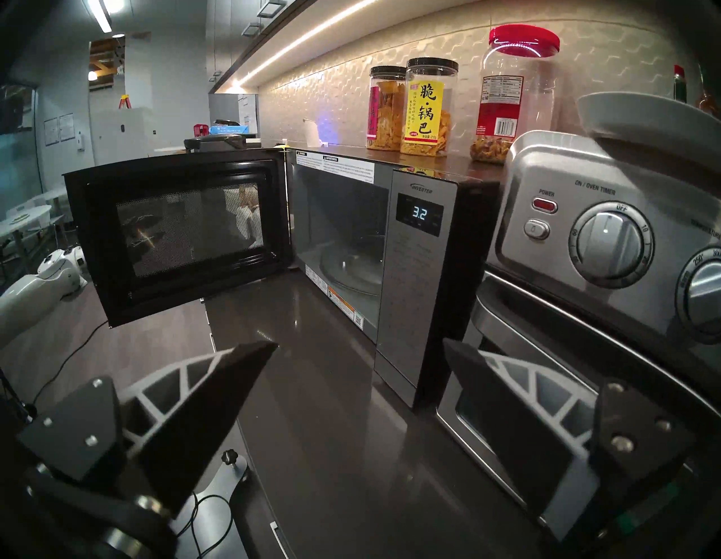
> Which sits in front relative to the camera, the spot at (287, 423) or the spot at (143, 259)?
spot at (287, 423)
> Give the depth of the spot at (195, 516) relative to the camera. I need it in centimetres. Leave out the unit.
74.5
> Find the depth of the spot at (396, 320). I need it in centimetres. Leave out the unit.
33.7
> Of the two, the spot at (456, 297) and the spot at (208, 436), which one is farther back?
spot at (456, 297)
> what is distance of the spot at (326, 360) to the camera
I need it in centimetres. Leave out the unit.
44.2
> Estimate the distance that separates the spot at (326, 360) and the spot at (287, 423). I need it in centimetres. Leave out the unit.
12.4
